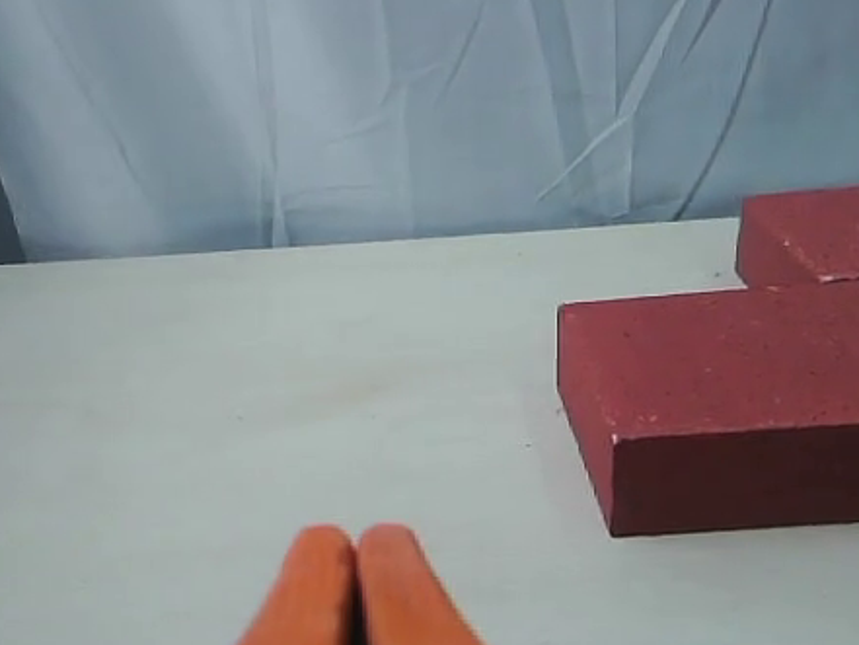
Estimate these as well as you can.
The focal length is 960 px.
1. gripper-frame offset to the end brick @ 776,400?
right by 173 mm / down by 85 mm / forward by 256 mm
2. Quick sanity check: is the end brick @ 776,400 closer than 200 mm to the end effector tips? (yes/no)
no
